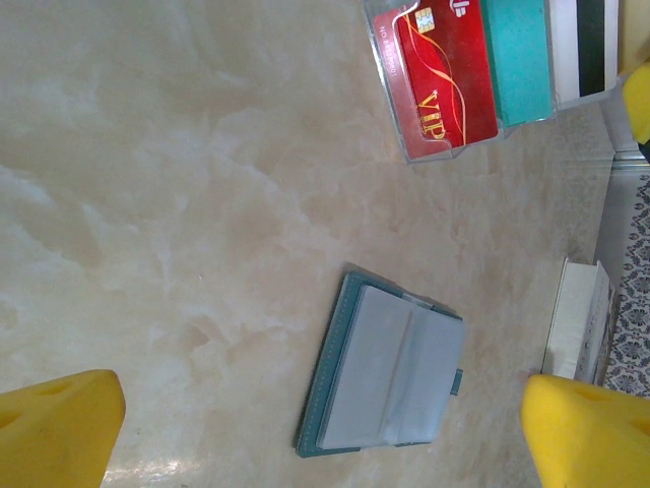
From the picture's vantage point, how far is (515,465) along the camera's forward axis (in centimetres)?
51.1

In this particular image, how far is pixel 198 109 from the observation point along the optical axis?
156 mm

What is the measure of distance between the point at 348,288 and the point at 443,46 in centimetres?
14.2

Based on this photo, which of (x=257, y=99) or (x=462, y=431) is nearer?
(x=257, y=99)

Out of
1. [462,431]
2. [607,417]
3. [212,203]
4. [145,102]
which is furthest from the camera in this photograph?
[462,431]

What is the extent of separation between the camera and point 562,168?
513 mm

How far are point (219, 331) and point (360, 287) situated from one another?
88 mm

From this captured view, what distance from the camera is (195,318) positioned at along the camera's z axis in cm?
16.6

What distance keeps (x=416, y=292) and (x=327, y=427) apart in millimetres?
117

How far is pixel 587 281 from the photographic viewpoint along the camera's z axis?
54.6 centimetres

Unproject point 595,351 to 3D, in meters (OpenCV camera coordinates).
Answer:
(0.427, 0.160, 0.607)

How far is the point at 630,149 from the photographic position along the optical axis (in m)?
0.754

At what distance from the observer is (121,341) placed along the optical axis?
0.145m

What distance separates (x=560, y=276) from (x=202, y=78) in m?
0.572

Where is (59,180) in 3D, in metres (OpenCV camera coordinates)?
(-0.082, -0.021, 0.126)

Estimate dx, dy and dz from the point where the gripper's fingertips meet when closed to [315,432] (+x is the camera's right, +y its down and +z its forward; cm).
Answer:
(-0.2, 6.6, 12.3)

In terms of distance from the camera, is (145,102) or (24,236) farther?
(145,102)

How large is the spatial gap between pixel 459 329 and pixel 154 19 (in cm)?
28.2

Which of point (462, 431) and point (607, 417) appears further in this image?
point (462, 431)

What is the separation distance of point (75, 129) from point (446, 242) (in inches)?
10.21

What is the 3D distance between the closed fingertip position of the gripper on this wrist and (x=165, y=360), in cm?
9.0

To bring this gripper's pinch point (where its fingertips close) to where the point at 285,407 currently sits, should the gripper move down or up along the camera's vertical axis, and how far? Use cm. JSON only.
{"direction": "down", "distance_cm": 4.9}

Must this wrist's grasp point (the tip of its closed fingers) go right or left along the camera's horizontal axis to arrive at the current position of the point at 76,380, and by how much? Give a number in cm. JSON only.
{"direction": "left", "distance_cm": 5.2}

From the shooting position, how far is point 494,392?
427 millimetres

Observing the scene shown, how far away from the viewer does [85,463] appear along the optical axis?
0.266 ft

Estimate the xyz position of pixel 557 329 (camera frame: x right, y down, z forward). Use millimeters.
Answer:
(333, 115, 553)

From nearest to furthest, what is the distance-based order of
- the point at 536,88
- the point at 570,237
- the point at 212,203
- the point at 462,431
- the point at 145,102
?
the point at 145,102 → the point at 212,203 → the point at 536,88 → the point at 462,431 → the point at 570,237
